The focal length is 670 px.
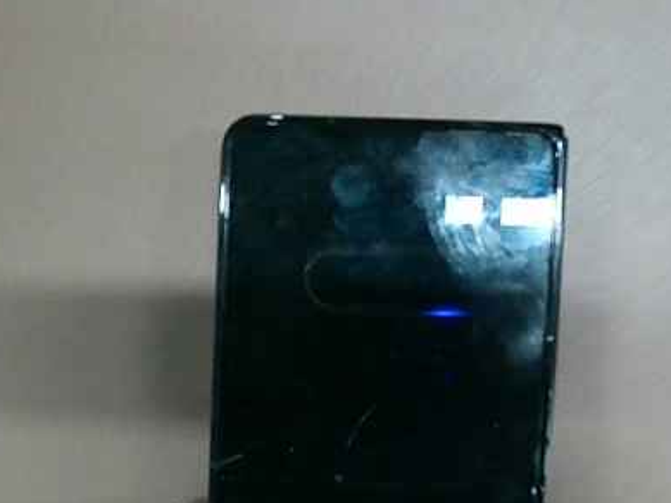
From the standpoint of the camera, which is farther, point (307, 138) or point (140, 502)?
point (140, 502)

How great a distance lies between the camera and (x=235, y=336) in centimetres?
13.0

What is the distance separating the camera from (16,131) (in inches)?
6.61

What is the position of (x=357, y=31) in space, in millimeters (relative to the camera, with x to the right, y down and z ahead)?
(5, -50, 155)

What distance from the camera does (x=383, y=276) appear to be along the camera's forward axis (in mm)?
124

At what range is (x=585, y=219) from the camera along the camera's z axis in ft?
0.48

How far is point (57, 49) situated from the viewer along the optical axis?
0.17 metres

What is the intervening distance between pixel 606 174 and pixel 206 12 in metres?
0.10

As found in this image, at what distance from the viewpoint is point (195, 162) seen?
6.33 inches

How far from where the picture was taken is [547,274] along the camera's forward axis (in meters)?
0.12

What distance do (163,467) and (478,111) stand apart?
0.11 metres

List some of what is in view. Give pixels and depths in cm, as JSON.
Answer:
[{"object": "black phone", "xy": [383, 393], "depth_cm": 12.4}]

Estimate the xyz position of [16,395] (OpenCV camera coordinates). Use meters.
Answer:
(-0.076, 0.035, 0.168)

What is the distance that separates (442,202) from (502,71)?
0.149 ft

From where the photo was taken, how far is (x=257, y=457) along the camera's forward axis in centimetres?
12.9

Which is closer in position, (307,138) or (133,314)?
(307,138)

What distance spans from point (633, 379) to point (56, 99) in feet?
0.49
